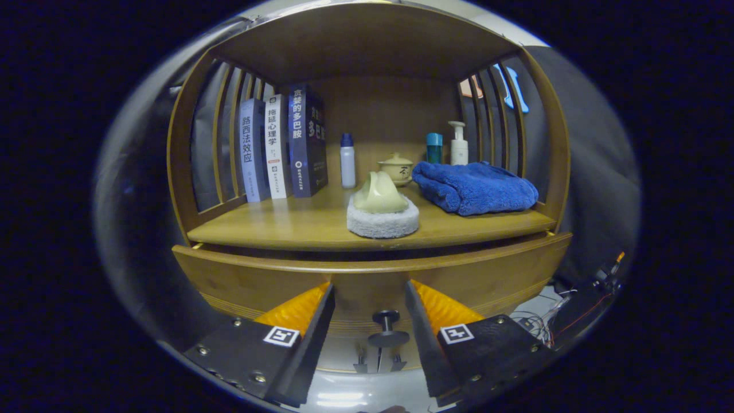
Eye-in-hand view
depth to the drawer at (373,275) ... 13 centimeters.
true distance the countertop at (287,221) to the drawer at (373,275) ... 15 centimeters.
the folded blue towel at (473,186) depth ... 21 centimeters.
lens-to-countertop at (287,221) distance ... 22 centimeters.
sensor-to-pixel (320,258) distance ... 17 centimeters.
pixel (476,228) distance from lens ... 18 centimeters.
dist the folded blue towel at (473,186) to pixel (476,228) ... 6 centimeters.
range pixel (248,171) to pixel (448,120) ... 53 centimeters.
